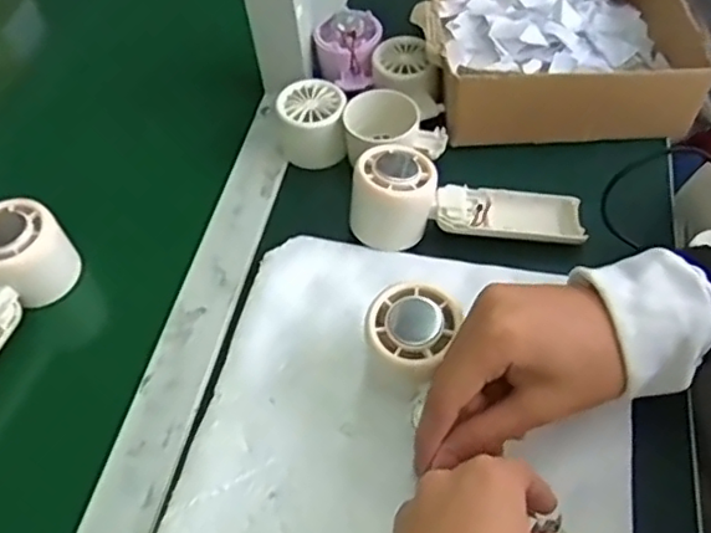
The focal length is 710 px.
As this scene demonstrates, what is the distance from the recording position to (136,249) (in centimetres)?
84.5

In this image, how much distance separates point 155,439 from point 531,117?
347 mm

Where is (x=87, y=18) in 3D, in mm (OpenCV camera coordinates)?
(-280, -262, 765)

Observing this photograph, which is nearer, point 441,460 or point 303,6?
point 441,460

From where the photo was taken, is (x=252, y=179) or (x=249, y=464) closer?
(x=249, y=464)

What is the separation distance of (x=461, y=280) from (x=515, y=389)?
13.7 centimetres

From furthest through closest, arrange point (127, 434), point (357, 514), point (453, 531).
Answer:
point (127, 434) → point (357, 514) → point (453, 531)

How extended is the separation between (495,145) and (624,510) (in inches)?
11.25

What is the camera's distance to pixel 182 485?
408mm

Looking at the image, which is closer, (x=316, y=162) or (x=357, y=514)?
(x=357, y=514)

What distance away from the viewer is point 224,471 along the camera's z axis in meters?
0.412

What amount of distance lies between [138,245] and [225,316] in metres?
0.398

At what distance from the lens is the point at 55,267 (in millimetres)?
498

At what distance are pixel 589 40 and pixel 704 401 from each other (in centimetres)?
30.8

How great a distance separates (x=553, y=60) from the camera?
56.4 centimetres

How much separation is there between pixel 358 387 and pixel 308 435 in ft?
0.138

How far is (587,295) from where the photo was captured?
36.5 cm

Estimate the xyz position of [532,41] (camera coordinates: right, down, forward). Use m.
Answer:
(0.146, -0.186, 0.572)

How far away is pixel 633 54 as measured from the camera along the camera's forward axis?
0.580 meters

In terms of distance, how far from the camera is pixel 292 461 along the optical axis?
415mm

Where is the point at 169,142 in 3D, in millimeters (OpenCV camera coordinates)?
(-208, -141, 818)

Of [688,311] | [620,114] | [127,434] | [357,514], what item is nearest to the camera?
[688,311]

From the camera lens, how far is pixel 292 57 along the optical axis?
1.870 feet
